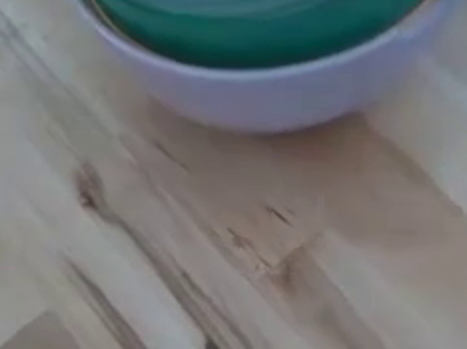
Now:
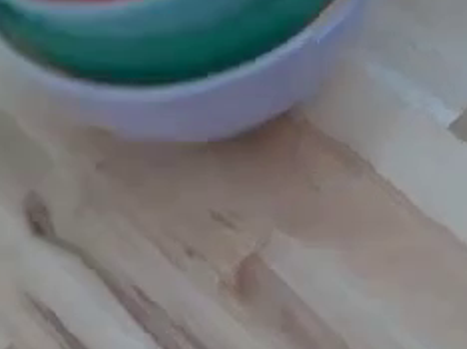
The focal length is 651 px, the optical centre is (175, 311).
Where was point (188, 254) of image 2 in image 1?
[237, 242]
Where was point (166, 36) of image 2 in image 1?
[253, 20]
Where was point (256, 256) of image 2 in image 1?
[304, 251]
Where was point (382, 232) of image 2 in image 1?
[433, 242]
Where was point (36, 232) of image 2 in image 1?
[87, 204]
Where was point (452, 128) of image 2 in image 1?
out of view
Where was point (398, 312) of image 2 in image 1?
[440, 322]
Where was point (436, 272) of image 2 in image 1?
out of view
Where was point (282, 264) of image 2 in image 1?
[329, 262]
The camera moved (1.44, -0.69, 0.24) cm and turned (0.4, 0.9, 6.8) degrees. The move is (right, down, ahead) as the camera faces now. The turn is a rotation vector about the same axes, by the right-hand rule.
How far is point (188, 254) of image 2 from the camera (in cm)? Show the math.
Same point in image 1: (237, 242)
Lens distortion: small
Without the rotation = (237, 242) rotated by (-0.4, -0.9, -6.8) degrees = (218, 240)
Parallax in x = 218 − 188 = 30 px
Pixels from centre = 218 − 175 = 43 px
Depth = (focal length × move right − pixels from centre × move ahead) ÷ parallax = (651 × 1.44 − 43 × 0.24) ÷ 30 = (937.44 − 10.32) ÷ 30 = 927.12 ÷ 30 = 30.9 cm
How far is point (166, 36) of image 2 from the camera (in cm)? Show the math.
Same point in image 1: (253, 20)
Lens distortion: small
Without the rotation = (253, 20) rotated by (-0.4, -0.9, -6.8) degrees = (208, 19)
Parallax in x = 208 − 166 = 42 px
Pixels from centre = 208 − 175 = 33 px
Depth = (focal length × move right − pixels from centre × move ahead) ÷ parallax = (651 × 1.44 − 33 × 0.24) ÷ 42 = (937.44 − 7.92) ÷ 42 = 929.52 ÷ 42 = 22.1 cm
